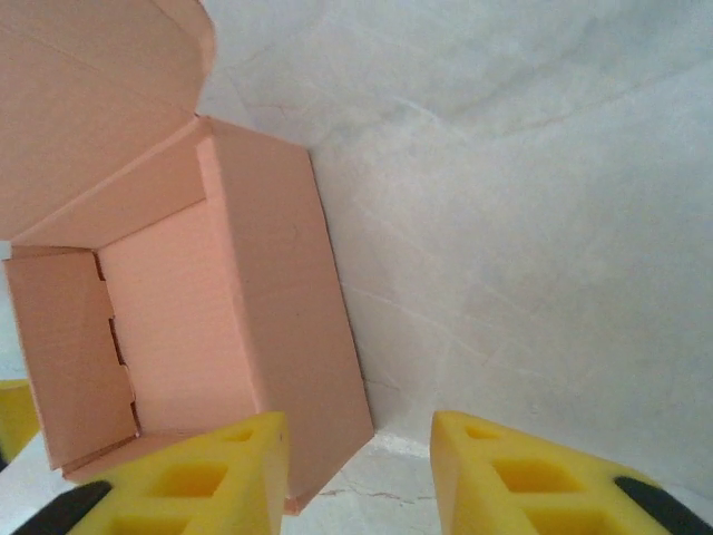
**Question:** What's the depth of pixel (259, 359) in this frame?
**Answer:** 115 mm

**Question:** how far is pixel (259, 359) from pixel (396, 254) in real life
**Answer:** 52 mm

**Question:** Camera-to-pixel (402, 333) range?
**Answer:** 139 mm

**Question:** Now determine: pixel (177, 118) or pixel (314, 132), which is farther from the camera?
**Answer:** pixel (314, 132)

**Question:** Tell me the distance from the viewpoint to pixel (160, 211).
**Answer:** 181 mm

**Question:** Can you measure pixel (285, 28) to pixel (402, 333)?
**Answer:** 111 mm

